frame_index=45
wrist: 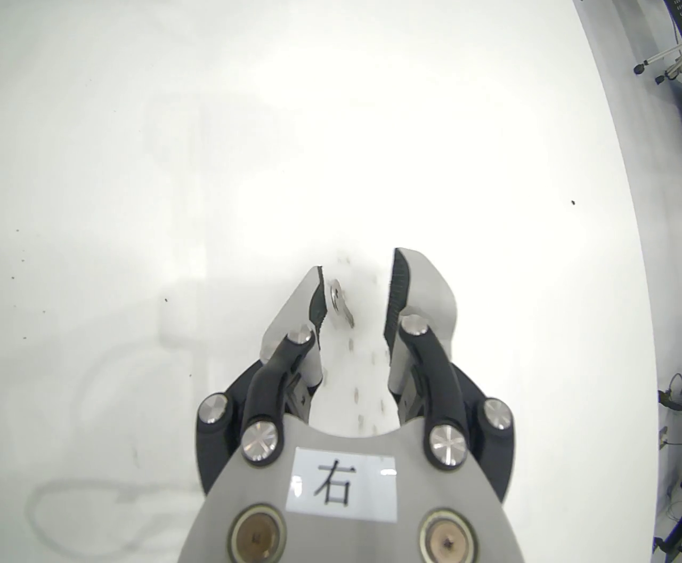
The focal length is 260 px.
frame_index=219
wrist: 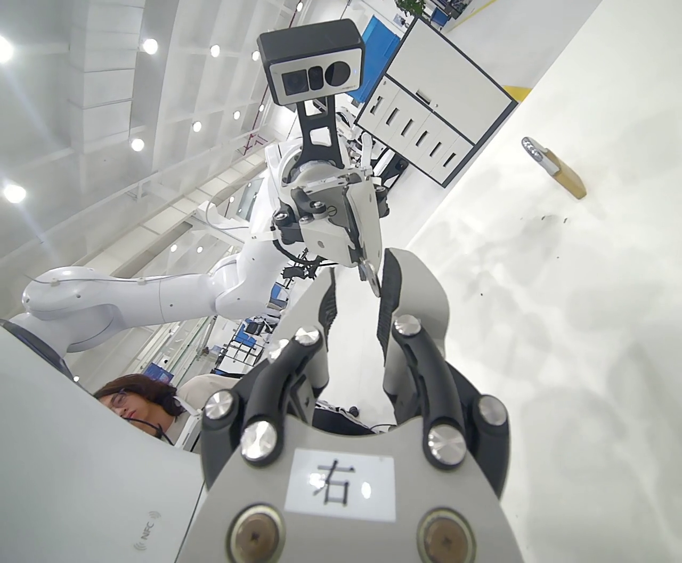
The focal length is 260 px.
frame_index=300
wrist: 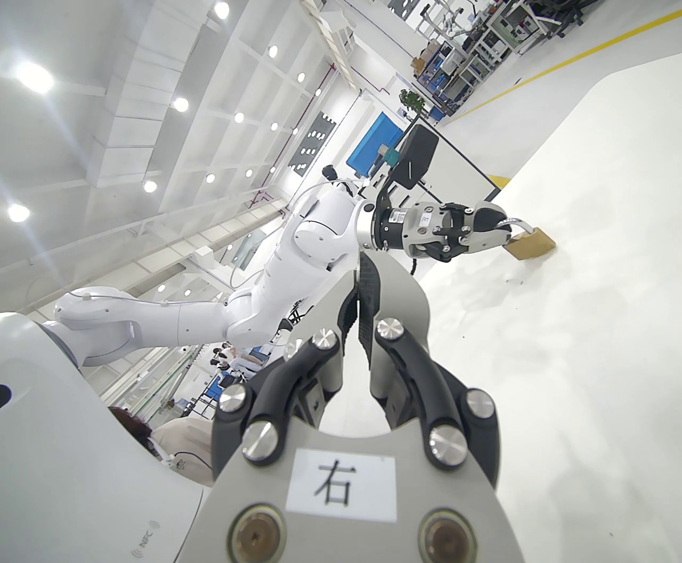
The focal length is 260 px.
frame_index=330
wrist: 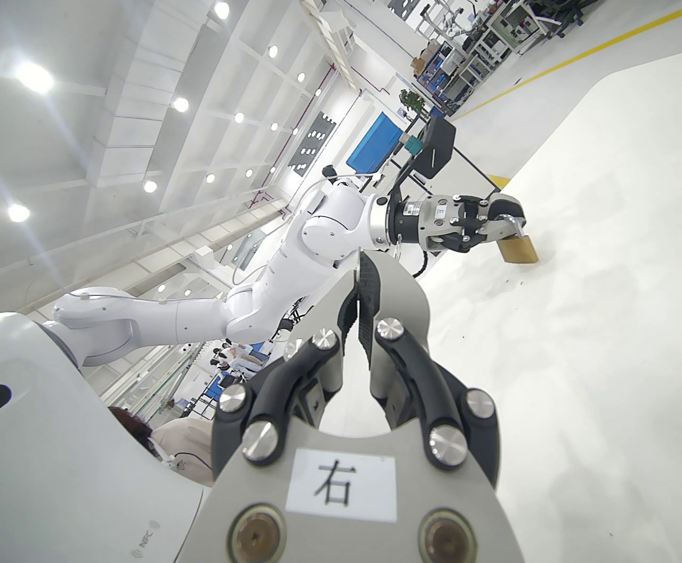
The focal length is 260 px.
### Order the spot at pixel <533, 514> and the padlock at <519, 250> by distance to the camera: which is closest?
The spot at pixel <533, 514>.

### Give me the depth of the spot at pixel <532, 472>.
16.9 cm.

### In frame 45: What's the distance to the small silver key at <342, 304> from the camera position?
14.8 cm.

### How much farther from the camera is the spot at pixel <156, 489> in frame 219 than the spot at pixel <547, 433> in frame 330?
10.6 cm.

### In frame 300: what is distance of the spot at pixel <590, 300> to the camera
20.6 cm.

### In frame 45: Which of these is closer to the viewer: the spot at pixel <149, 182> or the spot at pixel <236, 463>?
The spot at pixel <236, 463>.

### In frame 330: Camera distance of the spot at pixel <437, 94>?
496.7 cm.

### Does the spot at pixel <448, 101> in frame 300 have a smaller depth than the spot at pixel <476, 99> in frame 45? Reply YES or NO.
NO.

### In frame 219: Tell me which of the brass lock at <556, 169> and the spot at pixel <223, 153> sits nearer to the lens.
The brass lock at <556, 169>.

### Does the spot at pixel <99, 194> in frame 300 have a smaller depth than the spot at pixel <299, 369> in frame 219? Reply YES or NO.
NO.

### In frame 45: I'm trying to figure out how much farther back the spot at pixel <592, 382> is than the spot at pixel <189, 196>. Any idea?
4.5 cm.

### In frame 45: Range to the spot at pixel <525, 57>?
19.5 cm.

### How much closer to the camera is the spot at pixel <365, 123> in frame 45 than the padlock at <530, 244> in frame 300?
12.6 cm.

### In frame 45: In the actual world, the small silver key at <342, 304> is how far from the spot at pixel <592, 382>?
20.6 cm.

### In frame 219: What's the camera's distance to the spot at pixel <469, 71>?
162.9 cm.

